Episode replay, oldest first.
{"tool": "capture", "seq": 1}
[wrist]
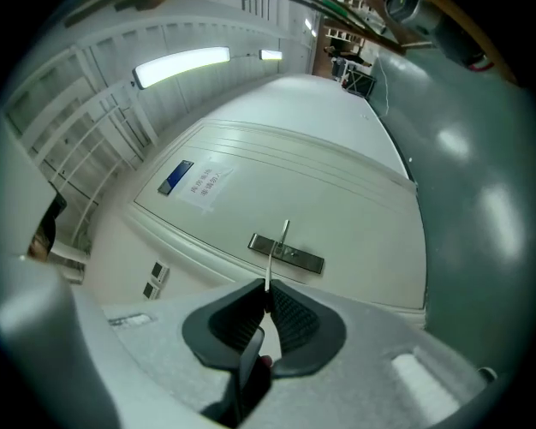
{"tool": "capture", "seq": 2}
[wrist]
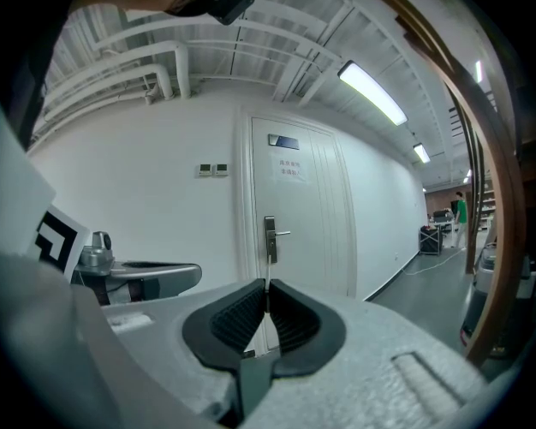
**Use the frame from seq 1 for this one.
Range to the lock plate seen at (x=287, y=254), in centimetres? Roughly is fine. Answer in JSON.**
{"estimate_cm": 53}

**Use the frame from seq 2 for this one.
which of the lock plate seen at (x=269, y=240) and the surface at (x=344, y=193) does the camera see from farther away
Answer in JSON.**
{"estimate": "surface at (x=344, y=193)"}

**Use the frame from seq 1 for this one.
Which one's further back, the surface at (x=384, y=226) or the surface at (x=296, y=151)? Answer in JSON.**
{"estimate": "surface at (x=296, y=151)"}

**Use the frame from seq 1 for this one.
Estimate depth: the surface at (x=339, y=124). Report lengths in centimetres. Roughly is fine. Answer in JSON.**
{"estimate_cm": 103}

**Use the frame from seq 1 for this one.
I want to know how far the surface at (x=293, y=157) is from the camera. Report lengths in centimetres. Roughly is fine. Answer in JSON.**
{"estimate_cm": 78}

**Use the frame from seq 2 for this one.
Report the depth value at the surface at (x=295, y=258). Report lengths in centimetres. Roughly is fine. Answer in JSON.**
{"estimate_cm": 92}

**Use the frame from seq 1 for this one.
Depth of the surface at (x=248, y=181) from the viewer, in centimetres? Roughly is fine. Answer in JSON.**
{"estimate_cm": 70}

